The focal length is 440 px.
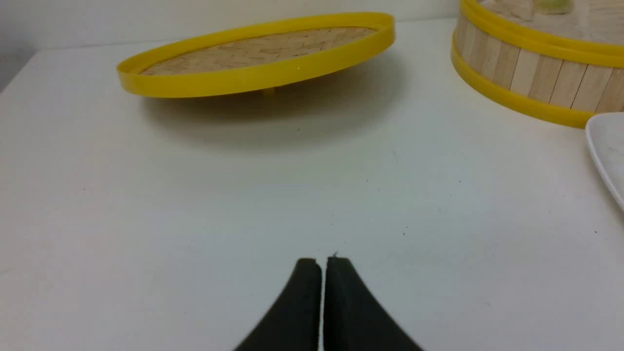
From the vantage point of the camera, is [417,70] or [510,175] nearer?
[510,175]

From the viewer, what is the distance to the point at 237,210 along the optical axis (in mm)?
324

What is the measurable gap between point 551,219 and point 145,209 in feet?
0.944

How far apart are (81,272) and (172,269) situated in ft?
0.198

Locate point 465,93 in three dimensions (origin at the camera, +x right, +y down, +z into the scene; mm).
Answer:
(143, -83, 418)

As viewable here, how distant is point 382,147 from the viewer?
367mm

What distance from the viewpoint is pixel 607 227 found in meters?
0.288

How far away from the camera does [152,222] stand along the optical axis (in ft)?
1.049

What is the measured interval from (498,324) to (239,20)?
491 millimetres

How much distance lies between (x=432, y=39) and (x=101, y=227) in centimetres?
39.8

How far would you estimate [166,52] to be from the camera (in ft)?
1.653

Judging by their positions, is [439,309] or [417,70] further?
[417,70]

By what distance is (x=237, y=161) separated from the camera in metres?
0.367

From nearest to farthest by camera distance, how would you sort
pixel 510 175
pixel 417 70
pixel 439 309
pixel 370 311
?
pixel 370 311 → pixel 439 309 → pixel 510 175 → pixel 417 70

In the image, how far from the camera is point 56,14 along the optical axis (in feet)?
1.841

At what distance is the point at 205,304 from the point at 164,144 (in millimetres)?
179

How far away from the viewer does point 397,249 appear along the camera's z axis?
286 millimetres

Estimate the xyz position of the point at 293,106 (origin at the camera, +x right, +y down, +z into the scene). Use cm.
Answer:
(-2.0, -7.3, 42.5)

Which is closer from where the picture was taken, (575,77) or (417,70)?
(575,77)

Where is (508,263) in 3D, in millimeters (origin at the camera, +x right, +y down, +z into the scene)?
(119, 51, 272)

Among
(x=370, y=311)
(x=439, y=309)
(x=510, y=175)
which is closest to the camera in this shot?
(x=370, y=311)

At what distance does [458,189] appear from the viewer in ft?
1.064

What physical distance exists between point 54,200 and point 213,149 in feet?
0.418
